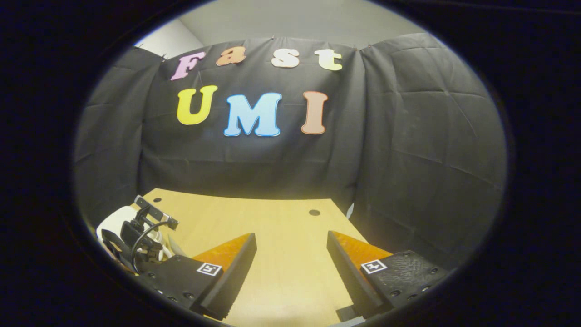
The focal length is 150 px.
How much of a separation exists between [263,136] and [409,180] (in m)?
0.85

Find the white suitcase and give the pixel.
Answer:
[114,220]

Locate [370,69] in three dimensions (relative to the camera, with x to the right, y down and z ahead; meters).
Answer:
(0.618, -0.862, 0.755)

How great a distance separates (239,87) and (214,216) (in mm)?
911

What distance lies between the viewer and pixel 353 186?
2.881 feet

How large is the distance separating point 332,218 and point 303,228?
0.14 meters

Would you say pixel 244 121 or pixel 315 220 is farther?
pixel 244 121

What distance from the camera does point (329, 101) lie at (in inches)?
34.07

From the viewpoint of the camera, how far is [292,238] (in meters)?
0.43

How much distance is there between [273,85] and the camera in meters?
0.84

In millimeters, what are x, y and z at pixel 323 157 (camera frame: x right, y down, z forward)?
(193, -64, 855)

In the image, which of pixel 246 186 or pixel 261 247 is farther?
pixel 246 186

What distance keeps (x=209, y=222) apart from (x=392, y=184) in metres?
0.88

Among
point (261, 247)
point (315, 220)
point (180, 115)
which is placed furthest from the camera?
point (180, 115)

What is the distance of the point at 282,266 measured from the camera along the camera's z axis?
1.013 ft

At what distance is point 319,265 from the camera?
0.31 m

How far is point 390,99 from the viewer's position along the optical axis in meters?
0.65

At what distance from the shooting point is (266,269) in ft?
0.96
